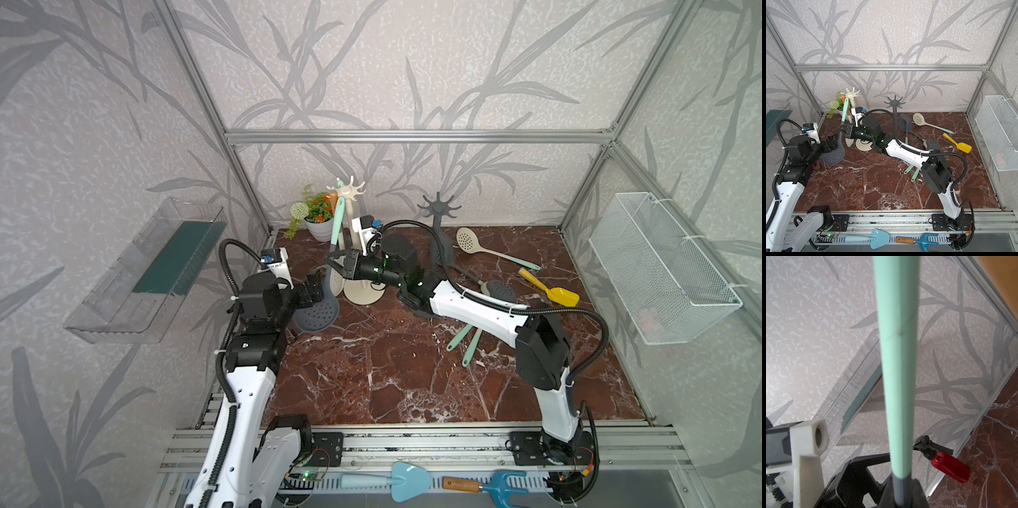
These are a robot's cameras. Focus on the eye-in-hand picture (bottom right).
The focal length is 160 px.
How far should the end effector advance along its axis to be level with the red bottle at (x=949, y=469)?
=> To be level with the red bottle at (x=949, y=469), the gripper must still advance 21.3 cm.
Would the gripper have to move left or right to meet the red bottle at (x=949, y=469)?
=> From the hand's current position, the red bottle at (x=949, y=469) is to the right.
